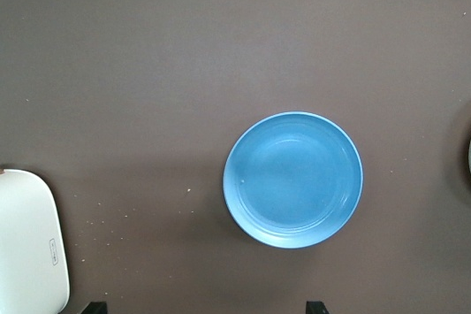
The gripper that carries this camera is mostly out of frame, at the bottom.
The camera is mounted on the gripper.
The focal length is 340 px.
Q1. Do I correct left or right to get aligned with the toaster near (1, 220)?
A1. Left

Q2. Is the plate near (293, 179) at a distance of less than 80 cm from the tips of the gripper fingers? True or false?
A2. True

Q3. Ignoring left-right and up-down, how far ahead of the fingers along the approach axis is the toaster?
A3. About 21.5 cm

